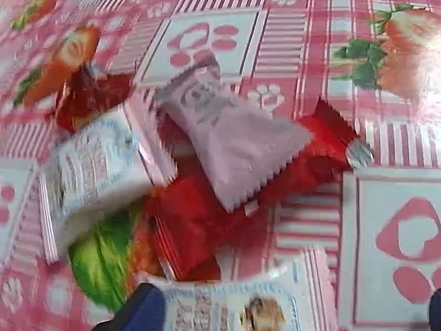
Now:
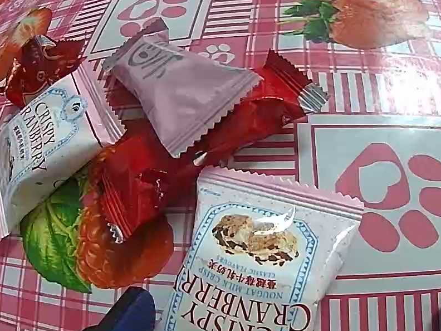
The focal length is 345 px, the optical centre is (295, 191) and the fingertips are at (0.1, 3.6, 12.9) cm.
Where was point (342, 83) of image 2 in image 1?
[387, 135]
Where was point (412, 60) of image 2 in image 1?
out of view
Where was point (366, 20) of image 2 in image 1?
[413, 66]
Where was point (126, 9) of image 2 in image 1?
[176, 37]
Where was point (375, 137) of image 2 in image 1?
[416, 192]
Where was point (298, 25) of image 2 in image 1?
[346, 69]
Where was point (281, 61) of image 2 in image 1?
[330, 111]
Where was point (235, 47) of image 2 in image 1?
[285, 89]
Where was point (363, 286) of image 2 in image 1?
out of view
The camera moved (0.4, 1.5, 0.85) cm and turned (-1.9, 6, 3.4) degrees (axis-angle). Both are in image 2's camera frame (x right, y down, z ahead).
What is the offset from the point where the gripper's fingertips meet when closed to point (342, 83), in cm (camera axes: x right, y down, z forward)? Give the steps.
Same point in image 1: (387, 135)
Lens distortion: small
Without the rotation = (387, 135) rotated by (1.9, -6, -3.4) degrees = (346, 120)
Parallax in y = 120 - 83 = 37 px
Pixels from centre = 120 - 191 = -71 px
Depth = (focal length * move down - pixels from centre * move ahead) / parallax = (345 * 1.5 - (-71) * 0.85) / 37 = (517.5 - (-60.35)) / 37 = 577.85 / 37 = 15.6 cm
Right of the camera ≈ 2.2 cm
Down from the camera ≈ -5.1 cm
From the fingertips = (right, down, depth) - fingertips = (2.2, -5.1, 15.6) - (0.1, 3.6, 12.9) = (2.1, -8.7, 2.7) cm
If I closed now, would that point be between the fingertips? no
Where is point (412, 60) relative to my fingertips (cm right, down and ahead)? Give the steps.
Same point in image 1: out of view, so can't triangulate
Depth ≈ 15.7 cm
Right of the camera ≈ 5.9 cm
Down from the camera ≈ -6.6 cm
From the fingertips = (right, down, depth) - fingertips = (5.9, -6.6, 15.7) - (0.1, 3.6, 12.9) = (5.8, -10.2, 2.8) cm
If I closed now, would that point be between the fingertips? no
